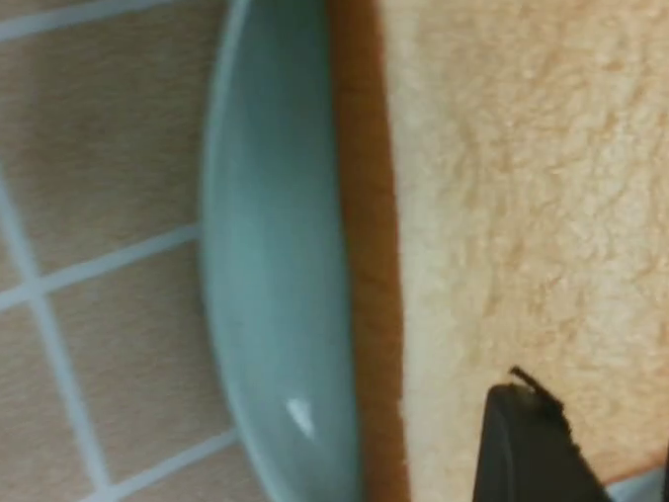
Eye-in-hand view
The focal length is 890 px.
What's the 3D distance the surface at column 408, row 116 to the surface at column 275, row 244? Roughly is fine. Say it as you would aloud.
Three centimetres.
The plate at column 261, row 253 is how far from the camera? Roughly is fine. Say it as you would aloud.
Fifteen centimetres.
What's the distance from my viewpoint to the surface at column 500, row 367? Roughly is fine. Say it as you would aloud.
Seventeen centimetres.
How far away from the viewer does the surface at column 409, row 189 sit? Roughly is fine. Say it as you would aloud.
Fifteen centimetres.
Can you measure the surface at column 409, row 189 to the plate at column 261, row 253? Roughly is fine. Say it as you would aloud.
Three centimetres.
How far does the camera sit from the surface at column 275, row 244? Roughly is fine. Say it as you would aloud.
Sixteen centimetres.
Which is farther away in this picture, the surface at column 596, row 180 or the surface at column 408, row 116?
The surface at column 596, row 180.
